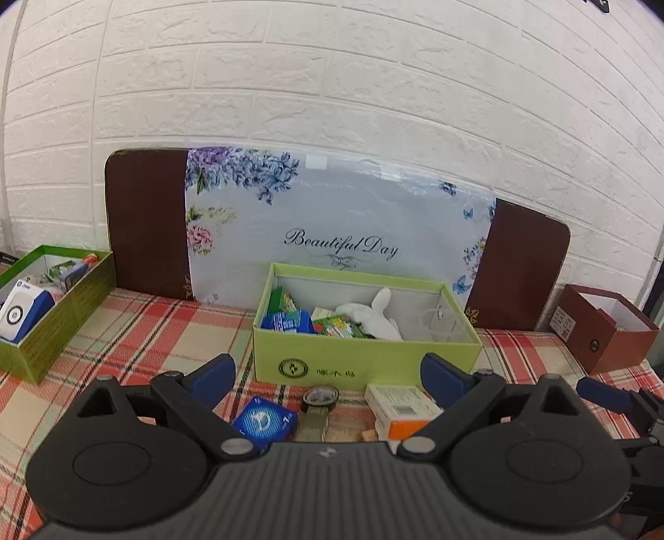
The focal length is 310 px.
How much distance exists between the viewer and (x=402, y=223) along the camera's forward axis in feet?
1.465

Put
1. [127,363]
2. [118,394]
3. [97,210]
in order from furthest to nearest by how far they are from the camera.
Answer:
[97,210] > [127,363] > [118,394]

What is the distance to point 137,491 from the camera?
40 millimetres

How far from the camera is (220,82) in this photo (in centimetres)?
36.1

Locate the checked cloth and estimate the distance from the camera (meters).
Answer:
[166,328], 0.415 meters

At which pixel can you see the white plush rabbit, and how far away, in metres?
(373, 315), 0.432 metres

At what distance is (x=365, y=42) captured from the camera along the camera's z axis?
0.340 meters

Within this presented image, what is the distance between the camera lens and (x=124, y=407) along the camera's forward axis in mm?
68

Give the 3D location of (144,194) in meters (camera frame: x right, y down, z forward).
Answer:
(-0.289, -0.137, 0.413)

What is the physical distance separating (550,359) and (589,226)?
0.979ft

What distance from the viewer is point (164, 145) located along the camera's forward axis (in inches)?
15.65

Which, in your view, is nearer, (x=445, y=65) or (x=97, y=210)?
(x=445, y=65)

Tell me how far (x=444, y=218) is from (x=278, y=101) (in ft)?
0.986

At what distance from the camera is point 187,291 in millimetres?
491

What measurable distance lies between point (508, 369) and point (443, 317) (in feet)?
0.495

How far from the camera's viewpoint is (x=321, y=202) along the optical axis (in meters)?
0.429

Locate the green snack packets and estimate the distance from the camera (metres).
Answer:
(338, 326), 0.421 metres

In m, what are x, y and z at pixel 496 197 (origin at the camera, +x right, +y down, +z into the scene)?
(0.283, -0.140, 0.449)

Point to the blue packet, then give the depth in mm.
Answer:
(288, 322), 359 mm

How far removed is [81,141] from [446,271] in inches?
26.79

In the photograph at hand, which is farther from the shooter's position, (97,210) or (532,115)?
(97,210)
